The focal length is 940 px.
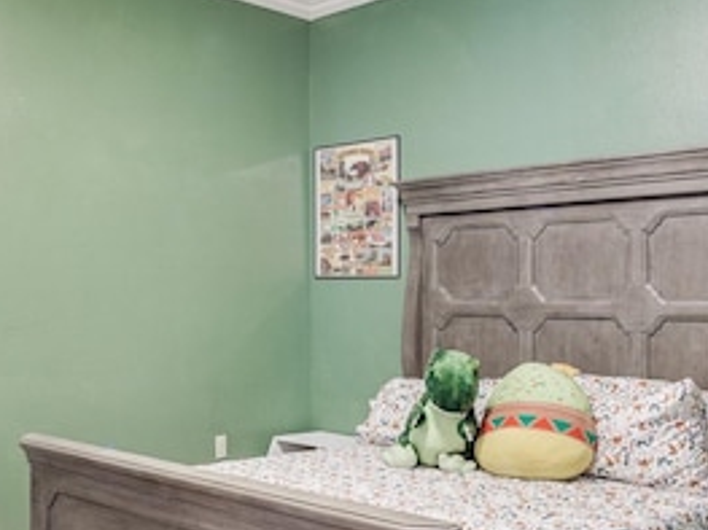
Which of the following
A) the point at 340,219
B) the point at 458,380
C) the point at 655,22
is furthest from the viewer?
the point at 340,219

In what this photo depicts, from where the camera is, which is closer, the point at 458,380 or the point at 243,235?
the point at 458,380

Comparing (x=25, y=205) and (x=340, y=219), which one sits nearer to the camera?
(x=25, y=205)

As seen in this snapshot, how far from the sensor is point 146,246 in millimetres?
4319

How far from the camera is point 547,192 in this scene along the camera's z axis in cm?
419

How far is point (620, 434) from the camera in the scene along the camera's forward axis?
342 centimetres

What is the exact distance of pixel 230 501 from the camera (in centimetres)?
230

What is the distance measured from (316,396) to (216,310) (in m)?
0.81

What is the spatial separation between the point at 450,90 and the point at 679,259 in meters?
1.36

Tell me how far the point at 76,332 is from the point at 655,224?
2.37m

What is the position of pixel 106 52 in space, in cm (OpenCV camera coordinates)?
(-112, -97, 417)

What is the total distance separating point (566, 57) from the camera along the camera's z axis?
14.2 feet

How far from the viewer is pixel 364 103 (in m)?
4.97

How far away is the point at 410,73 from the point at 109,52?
1.49m

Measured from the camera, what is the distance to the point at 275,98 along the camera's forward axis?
5.01m

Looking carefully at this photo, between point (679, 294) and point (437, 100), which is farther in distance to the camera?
point (437, 100)

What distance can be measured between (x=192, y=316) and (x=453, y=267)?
4.06 feet

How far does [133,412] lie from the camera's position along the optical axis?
4216 millimetres

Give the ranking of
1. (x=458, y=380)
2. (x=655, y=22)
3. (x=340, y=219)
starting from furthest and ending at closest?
1. (x=340, y=219)
2. (x=655, y=22)
3. (x=458, y=380)

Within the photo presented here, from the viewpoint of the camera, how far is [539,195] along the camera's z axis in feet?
13.8

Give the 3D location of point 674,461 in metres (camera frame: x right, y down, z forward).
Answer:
(1.01, 0.64, 3.32)

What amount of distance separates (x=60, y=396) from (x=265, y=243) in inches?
57.0

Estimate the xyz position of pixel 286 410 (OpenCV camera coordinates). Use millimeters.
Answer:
(-361, 768, 4977)
